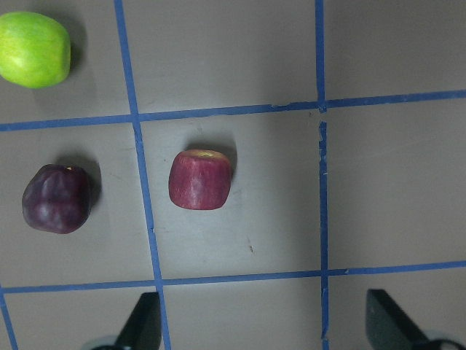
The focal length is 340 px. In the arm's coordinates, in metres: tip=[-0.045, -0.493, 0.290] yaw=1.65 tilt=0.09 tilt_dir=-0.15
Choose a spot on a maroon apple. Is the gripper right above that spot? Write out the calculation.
Maroon apple: at (57, 199)
Spot straight below the gripper: (250, 173)
Gap right in the picture: about -0.229 m
Gap up in the picture: about -0.016 m
Picture right, in the arm's axes = (cos(yaw), sin(yaw)) = (cos(1.65), sin(1.65)) = (-0.079, 0.997)
Picture up, in the arm's axes = (-sin(yaw), cos(yaw)) = (-0.997, -0.079)
Move = gap right * picture right + gap up * picture up = -0.229 * (-0.079, 0.997) + (-0.016) * (-0.997, -0.079) = (0.034, -0.227) m
Goal = tip + move = (-0.045, -0.493) + (0.034, -0.227) = (-0.011, -0.720) m
Distance to move = sqrt(0.034^2 + (-0.227)^2) = 0.230 m
Lined up (within 0.02 m)? 0.230 >= 0.02, so no
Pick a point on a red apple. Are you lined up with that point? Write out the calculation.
Red apple: at (200, 180)
Spot straight below the gripper: (250, 173)
Gap right in the picture: about -0.057 m
Gap up in the picture: about 0.007 m (as if seen from straight overhead; perspective puts the point's pixel below the landing spot)
Picture right, in the arm's axes = (cos(yaw), sin(yaw)) = (cos(1.65), sin(1.65)) = (-0.079, 0.997)
Picture up, in the arm's axes = (-sin(yaw), cos(yaw)) = (-0.997, -0.079)
Move = gap right * picture right + gap up * picture up = -0.057 * (-0.079, 0.997) + 0.007 * (-0.997, -0.079) = (-0.002, -0.057) m
Goal = tip + move = (-0.045, -0.493) + (-0.002, -0.057) = (-0.047, -0.550) m
Distance to move = sqrt((-0.002)^2 + (-0.057)^2) = 0.057 m
Lined up (within 0.02 m)? 0.057 >= 0.02, so no
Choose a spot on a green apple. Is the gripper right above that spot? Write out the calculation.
Green apple: at (36, 49)
Spot straight below the gripper: (250, 173)
Gap right in the picture: about -0.225 m
Gap up in the picture: about 0.151 m
Picture right, in the arm's axes = (cos(yaw), sin(yaw)) = (cos(1.65), sin(1.65)) = (-0.079, 0.997)
Picture up, in the arm's axes = (-sin(yaw), cos(yaw)) = (-0.997, -0.079)
Move = gap right * picture right + gap up * picture up = -0.225 * (-0.079, 0.997) + 0.151 * (-0.997, -0.079) = (-0.133, -0.236) m
Goal = tip + move = (-0.045, -0.493) + (-0.133, -0.236) = (-0.178, -0.729) m
Distance to move = sqrt((-0.133)^2 + (-0.236)^2) = 0.271 m
Lined up (within 0.02 m)? 0.271 >= 0.02, so no
